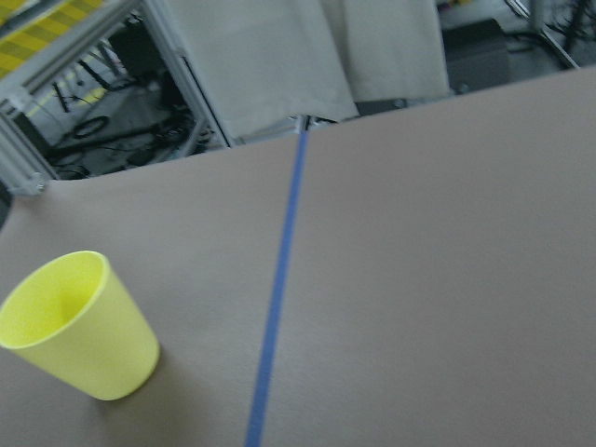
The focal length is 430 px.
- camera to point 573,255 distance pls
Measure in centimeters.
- 31.0cm
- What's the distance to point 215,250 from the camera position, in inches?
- 17.4in
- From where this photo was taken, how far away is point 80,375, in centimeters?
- 30.2cm
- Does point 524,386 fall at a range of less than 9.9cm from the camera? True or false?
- false
